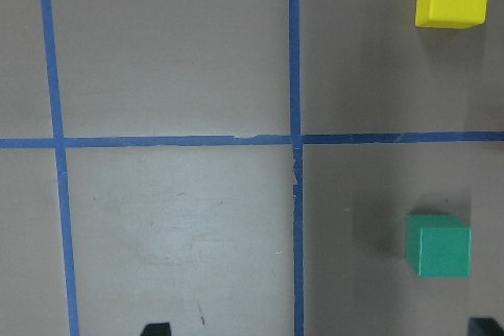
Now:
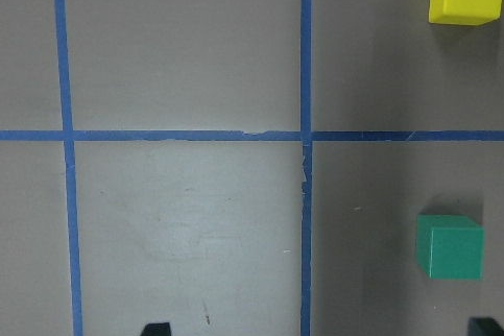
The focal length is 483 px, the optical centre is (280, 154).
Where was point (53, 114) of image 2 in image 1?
[43, 122]
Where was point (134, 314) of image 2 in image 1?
[129, 317]
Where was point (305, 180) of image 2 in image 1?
[296, 182]
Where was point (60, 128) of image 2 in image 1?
[50, 136]
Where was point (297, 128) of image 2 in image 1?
[288, 132]
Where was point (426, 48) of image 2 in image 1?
[413, 51]
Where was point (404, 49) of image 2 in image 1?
[391, 53]
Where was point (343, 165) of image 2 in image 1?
[333, 167]
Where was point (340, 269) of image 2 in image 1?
[332, 269]
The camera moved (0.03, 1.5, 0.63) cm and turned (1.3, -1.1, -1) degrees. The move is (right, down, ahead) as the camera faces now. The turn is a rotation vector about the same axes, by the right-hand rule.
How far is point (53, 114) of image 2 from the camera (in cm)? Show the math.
Same point in image 1: (43, 122)
Lens distortion: small
With the camera's turn undone = (43, 122) rotated by (-1.3, 1.1, 1) degrees = (55, 129)
Disparity in y = 129 - 114 = 15 px
Pixels from centre = 129 - 154 = -25 px
Depth = (focal length · move down - pixels from centre · move ahead) / disparity = (483 · 1.5 - (-25) · 0.63) / 15 = (724.5 - (-15.75)) / 15 = 740.25 / 15 = 49.4 cm
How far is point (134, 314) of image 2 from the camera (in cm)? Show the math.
Same point in image 1: (129, 317)
Lens distortion: small
With the camera's turn undone = (129, 317) rotated by (-1.3, 1.1, 1) degrees = (135, 326)
Disparity in y = 326 - 314 = 12 px
Pixels from centre = 326 - 154 = 172 px
Depth = (focal length · move down - pixels from centre · move ahead) / disparity = (483 · 1.5 - 172 · 0.63) / 12 = (724.5 - 108.36) / 12 = 616.14 / 12 = 51.3 cm
